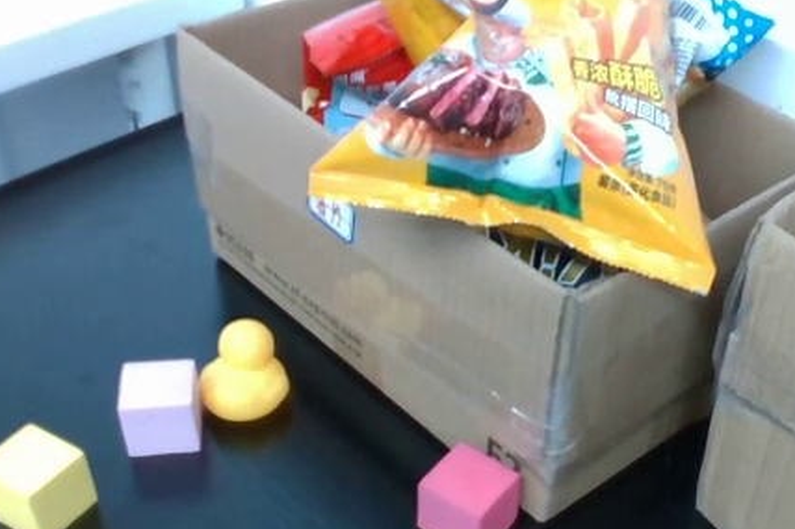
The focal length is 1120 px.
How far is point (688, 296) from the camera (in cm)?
53.7
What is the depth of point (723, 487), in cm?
56.2
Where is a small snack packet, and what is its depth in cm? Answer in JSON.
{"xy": [537, 121], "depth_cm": 45.9}
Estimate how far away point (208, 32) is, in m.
0.637
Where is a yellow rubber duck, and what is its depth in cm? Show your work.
Location: (244, 381)
Edge pixels: (223, 329), (255, 418)
Size in pixels = √((255 - 223)² + (418 - 329)²) = 95 px
Physical size ≈ 5.1 cm
Distance from the camera = focal length × physical size / size in pixels = 1120 × 5.1 / 95 = 60.1 cm
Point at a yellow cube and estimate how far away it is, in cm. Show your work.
Location: (34, 481)
Edge pixels: (5, 442), (69, 524)
Size in pixels = √((69 - 5)² + (524 - 442)²) = 104 px
Physical size ≈ 4.9 cm
Distance from the camera = focal length × physical size / size in pixels = 1120 × 4.9 / 104 = 52.8 cm
